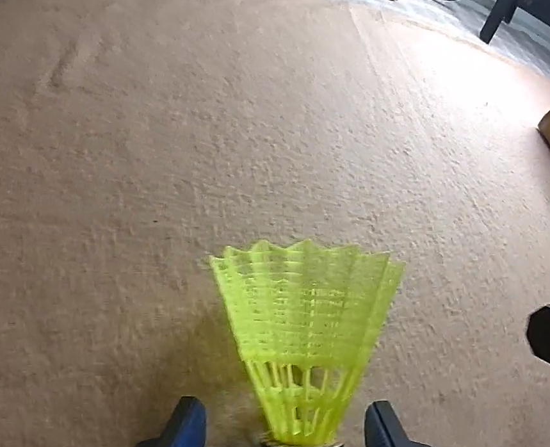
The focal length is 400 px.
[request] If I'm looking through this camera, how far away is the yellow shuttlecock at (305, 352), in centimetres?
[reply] Looks like 11cm.
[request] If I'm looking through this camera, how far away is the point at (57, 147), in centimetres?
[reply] Looks like 17cm.
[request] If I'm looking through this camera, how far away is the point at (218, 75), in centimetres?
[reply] Looks like 21cm.
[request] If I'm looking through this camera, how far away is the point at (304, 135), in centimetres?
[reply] Looks like 20cm.
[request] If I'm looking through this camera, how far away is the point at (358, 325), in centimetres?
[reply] Looks like 11cm.
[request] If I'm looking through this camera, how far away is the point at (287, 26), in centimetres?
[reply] Looks like 26cm.
